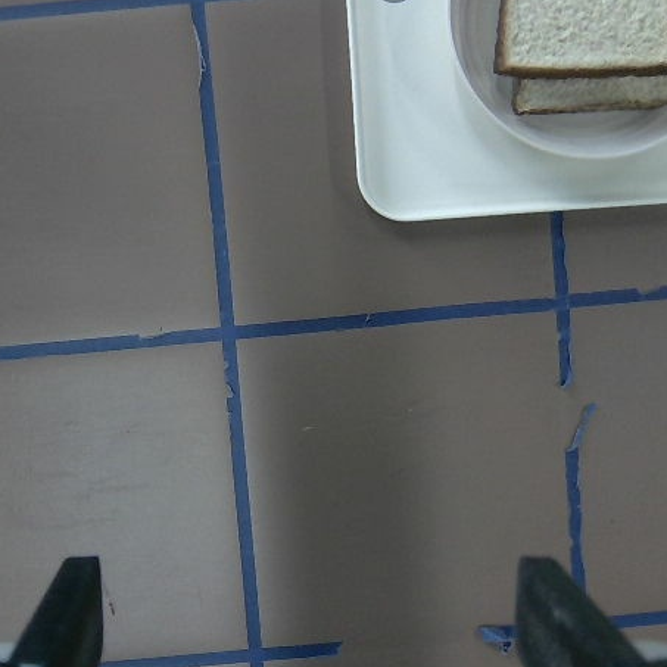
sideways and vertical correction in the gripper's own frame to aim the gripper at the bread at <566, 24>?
7.5 in right, 8.7 in up

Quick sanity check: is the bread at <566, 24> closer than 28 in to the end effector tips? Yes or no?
yes

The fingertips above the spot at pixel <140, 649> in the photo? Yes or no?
yes

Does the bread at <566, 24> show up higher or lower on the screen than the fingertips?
higher

